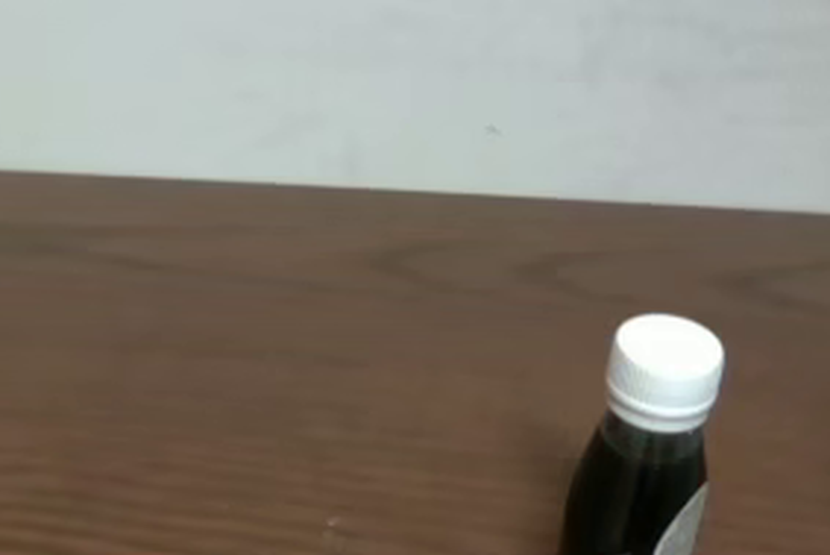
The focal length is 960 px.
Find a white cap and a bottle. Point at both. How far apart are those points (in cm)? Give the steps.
White cap: pixel (667, 353), depth ≈ 25.6 cm
Bottle: pixel (640, 480), depth ≈ 26.7 cm
Difference across the image ≈ 3.6 cm
Depth difference = 26.7 - 25.6 = 1.1 cm
Distance = √(difference across the image² + depth difference²) = √(3.6² + 1.1²) = 3.8 cm
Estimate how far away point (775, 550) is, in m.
0.348
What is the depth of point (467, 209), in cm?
59.7
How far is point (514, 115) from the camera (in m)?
0.572
